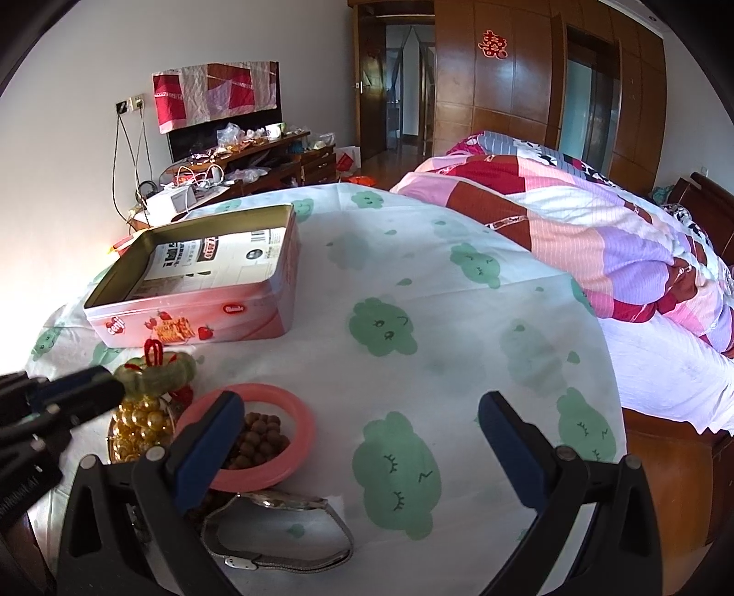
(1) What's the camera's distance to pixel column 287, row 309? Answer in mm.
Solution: 200
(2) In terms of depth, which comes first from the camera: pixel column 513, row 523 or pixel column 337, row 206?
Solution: pixel column 513, row 523
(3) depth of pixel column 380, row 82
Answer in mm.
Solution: 2721
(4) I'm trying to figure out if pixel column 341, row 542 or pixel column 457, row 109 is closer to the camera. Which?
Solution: pixel column 341, row 542
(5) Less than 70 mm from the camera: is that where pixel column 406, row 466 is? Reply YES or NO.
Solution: NO
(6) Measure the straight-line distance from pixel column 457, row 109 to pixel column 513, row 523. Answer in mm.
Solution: 3146
